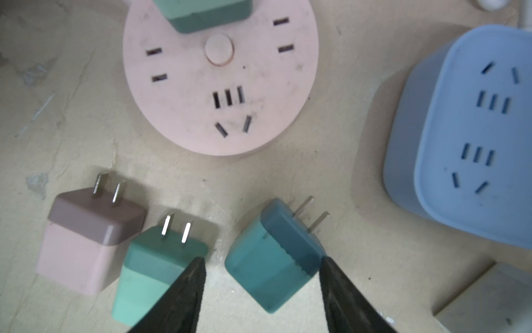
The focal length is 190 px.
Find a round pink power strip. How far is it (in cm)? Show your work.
Location: (220, 83)
Edge pixels: (126, 77), (314, 77)
Span in pixels = 314 - 126 = 188 px
Actual span ≈ 9.7 cm
Depth = focal length * actual span / span in pixels = 190 * 9.7 / 188 = 9.8 cm
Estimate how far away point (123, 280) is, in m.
0.10
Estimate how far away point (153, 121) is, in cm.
9.7
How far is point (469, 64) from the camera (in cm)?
9.2
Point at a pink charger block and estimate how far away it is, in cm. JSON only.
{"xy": [93, 228], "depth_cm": 10.2}
